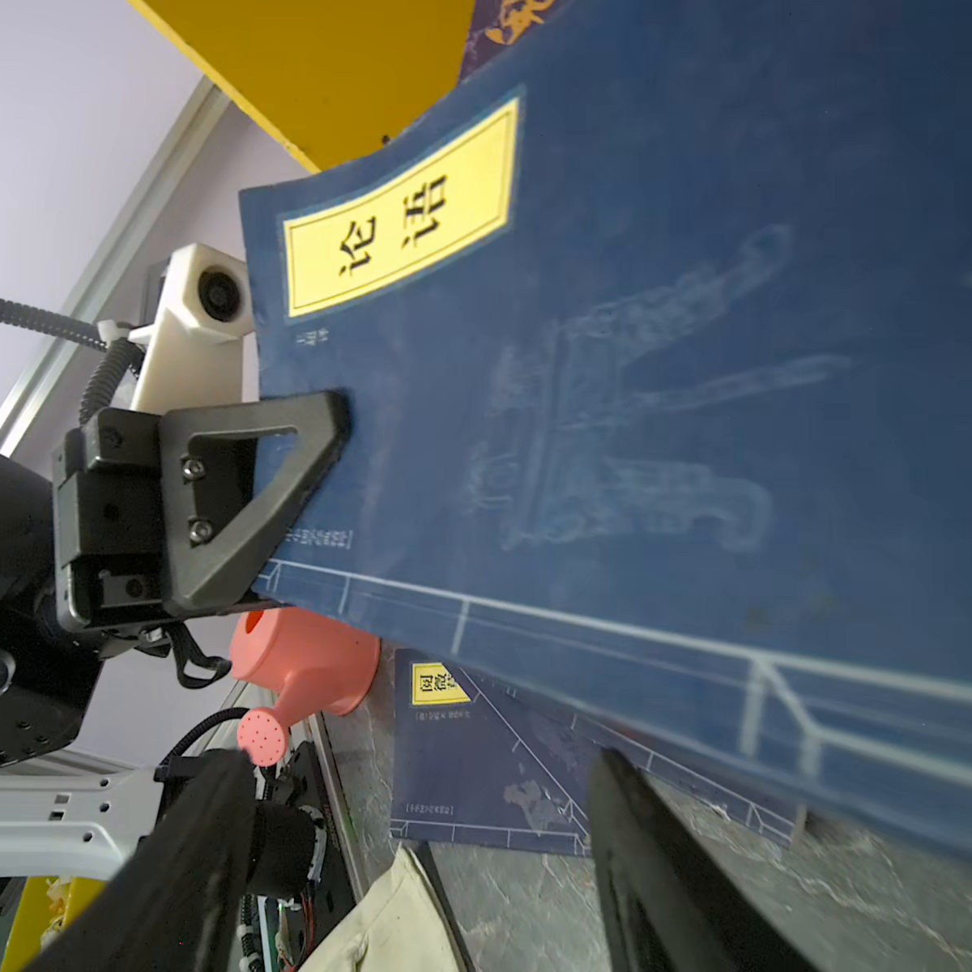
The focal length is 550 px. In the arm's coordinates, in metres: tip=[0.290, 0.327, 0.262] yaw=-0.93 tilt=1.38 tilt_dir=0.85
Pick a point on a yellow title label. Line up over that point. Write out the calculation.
Yellow title label: at (434, 690)
Where the gripper would land: (891, 946)
Gap right in the image ≈ -0.228 m
Gap up in the image ≈ 0.175 m
Image right, in the arm's axes = (cos(yaw), sin(yaw)) = (cos(-0.93), sin(-0.93)) = (0.598, -0.802)
Image up, in the arm's axes = (-sin(yaw), cos(yaw)) = (0.802, 0.598)
Move = gap right × image right + gap up × image up = -0.228 × (0.598, -0.802) + 0.175 × (0.802, 0.598) = (0.004, 0.288) m
Target = tip + move = (0.290, 0.327) + (0.004, 0.288) = (0.294, 0.615) m
Distance to move = √(0.004² + 0.288²) = 0.288 m
Lined up to begin with (within 0.02 m)? 0.288 ≥ 0.02, so no
